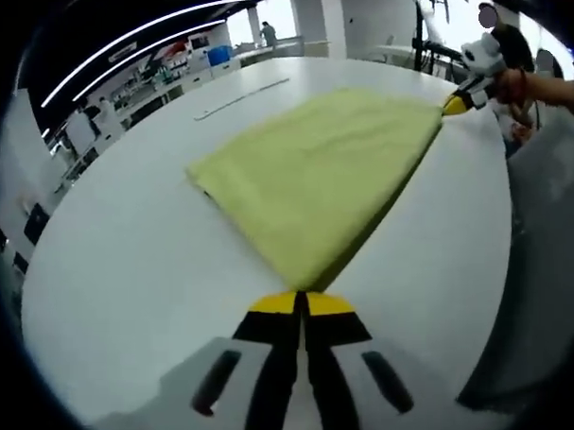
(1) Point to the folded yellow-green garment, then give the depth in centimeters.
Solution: (319, 166), 20.2 cm
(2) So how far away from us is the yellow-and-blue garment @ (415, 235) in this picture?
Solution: I can't tell, because I don't see any yellow-and-blue garment.
